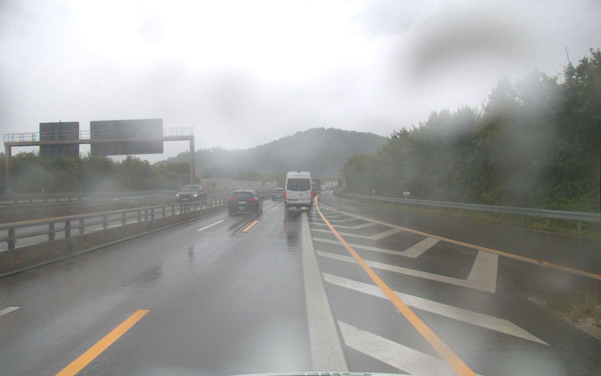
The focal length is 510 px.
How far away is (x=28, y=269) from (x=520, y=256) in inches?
419

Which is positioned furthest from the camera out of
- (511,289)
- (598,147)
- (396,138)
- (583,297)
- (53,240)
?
(396,138)

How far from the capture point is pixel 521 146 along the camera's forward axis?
30.6 m

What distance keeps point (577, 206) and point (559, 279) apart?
18937mm

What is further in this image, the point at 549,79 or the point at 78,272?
the point at 549,79

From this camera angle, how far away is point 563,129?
26.1 meters

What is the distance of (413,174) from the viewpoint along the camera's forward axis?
48838mm

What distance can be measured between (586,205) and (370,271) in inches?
709

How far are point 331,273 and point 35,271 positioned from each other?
548cm

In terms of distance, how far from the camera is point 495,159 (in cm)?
3142

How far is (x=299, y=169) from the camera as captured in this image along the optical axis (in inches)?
1329

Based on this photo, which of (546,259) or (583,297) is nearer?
(583,297)

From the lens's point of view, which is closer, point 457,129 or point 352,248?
point 352,248

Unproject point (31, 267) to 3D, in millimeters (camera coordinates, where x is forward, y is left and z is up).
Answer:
(9418, 5097, -1466)

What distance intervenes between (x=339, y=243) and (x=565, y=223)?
14.8 m

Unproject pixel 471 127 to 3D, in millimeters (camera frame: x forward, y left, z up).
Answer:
(38290, -12582, 4165)

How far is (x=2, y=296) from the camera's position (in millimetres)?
8996

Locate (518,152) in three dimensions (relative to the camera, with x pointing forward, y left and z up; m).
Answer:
(30.65, -12.90, 1.90)

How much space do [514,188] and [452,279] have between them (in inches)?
926

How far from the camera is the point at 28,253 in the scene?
9.58 metres

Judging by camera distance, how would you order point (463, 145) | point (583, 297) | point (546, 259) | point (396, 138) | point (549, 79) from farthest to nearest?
point (396, 138) > point (463, 145) > point (549, 79) > point (546, 259) > point (583, 297)

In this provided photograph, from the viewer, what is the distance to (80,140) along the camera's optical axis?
63217 millimetres

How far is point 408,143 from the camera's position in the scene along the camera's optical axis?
47.8 metres
